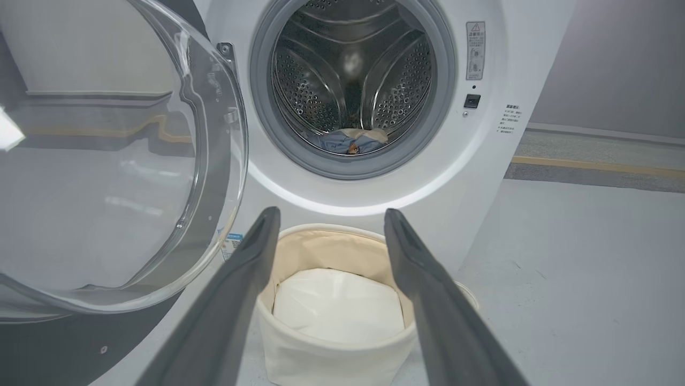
Pick the farther one: point (x=621, y=110) or point (x=275, y=353).
a) point (x=621, y=110) b) point (x=275, y=353)
Answer: a
depth of point (x=280, y=368)
a) 17.3 centimetres b) 27.2 centimetres c) 11.0 centimetres d) 42.6 centimetres
Answer: d
Distance between point (x=621, y=110) and point (x=146, y=323) please
a) 94.3 centimetres b) 199.2 centimetres
Answer: b
What depth does the camera see point (x=587, y=170) at?
a) 114.8 centimetres b) 204.4 centimetres
Answer: a
depth from camera for point (x=294, y=261)
a) 31.9 centimetres b) 58.0 centimetres
Answer: b
What's the distance from my viewpoint to point (x=146, y=323)?
a) 16.0 centimetres b) 8.0 centimetres c) 32.0 centimetres
Answer: c
Quick one: depth of point (x=339, y=216)?
a) 81.4 centimetres b) 55.8 centimetres
Answer: b
How much is the distance from point (x=339, y=216) to point (x=294, y=261)?
a) 5.6 centimetres b) 14.4 centimetres c) 3.5 centimetres d) 9.0 centimetres
Answer: b
